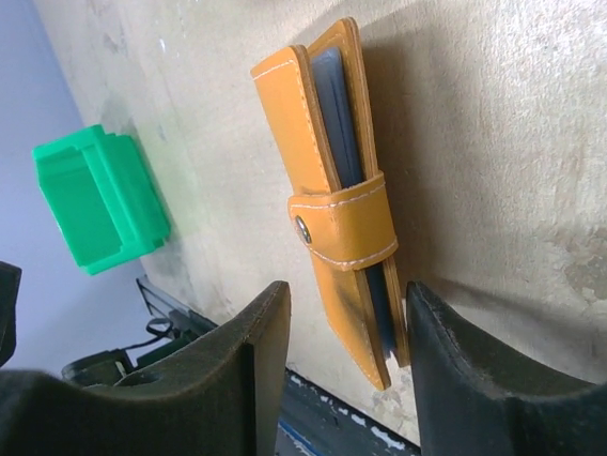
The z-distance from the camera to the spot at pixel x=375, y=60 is 5.8 in.
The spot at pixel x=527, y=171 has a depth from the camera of 4.5 in.
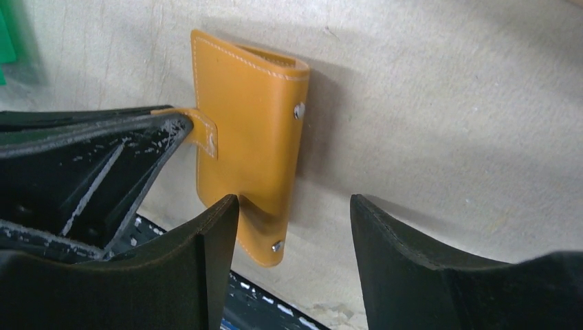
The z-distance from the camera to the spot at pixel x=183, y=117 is 6.3 in.
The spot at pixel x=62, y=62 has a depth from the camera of 8.4 in.
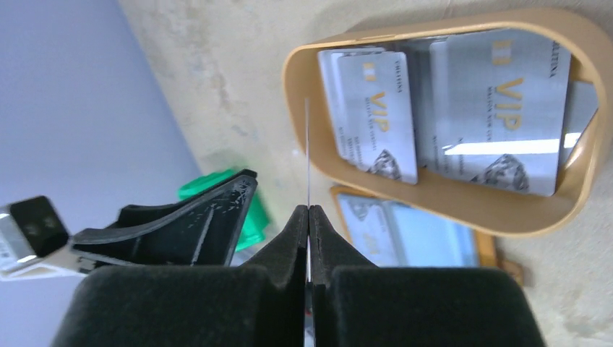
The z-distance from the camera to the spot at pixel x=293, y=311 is 2.0 in.
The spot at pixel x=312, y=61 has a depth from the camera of 9.0 in.
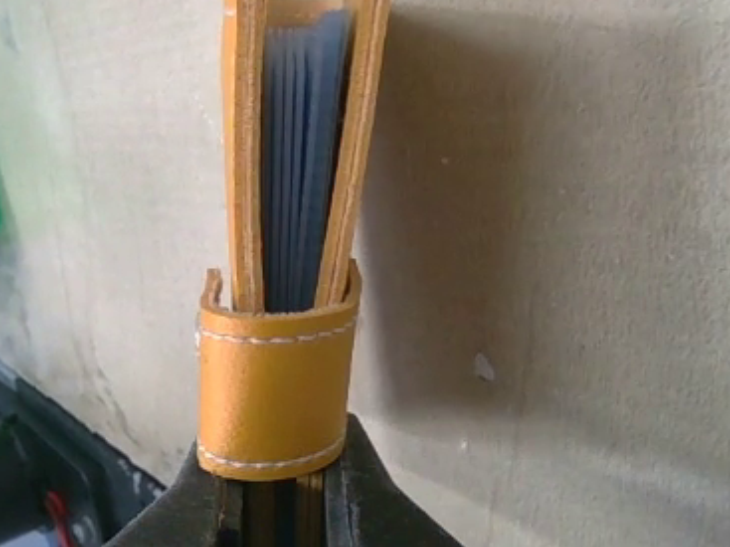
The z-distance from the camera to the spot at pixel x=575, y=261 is 5.7 in.
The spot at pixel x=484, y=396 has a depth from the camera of 6.7 in.
